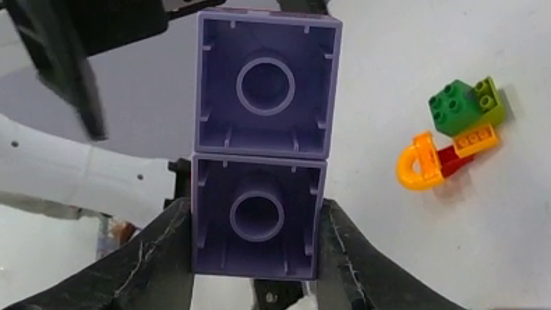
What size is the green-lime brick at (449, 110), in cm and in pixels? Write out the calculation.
Real span ~ 3.5 cm
Edge pixels: (434, 119), (474, 97)
Apparent span = sqrt((474 - 434)**2 + (119 - 97)**2) = 46 px
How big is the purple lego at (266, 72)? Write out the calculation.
Real span ~ 3.2 cm
Edge pixels: (262, 155), (270, 12)
Apparent span = sqrt((270 - 262)**2 + (155 - 12)**2) = 143 px
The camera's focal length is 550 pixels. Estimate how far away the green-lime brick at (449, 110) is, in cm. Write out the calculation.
Depth = focal length * real span / apparent span = 550 * 3.5 / 46 = 41.8 cm
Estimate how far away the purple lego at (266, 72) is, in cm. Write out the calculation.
Depth = focal length * real span / apparent span = 550 * 3.2 / 143 = 12.3 cm
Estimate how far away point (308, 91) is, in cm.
12.9
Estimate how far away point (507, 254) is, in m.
0.39
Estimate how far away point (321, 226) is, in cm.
12.2
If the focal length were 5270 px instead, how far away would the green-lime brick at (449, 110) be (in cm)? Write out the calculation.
Depth = focal length * real span / apparent span = 5270 * 3.5 / 46 = 401.0 cm
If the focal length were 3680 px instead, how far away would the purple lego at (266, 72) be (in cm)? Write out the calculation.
Depth = focal length * real span / apparent span = 3680 * 3.2 / 143 = 82.3 cm
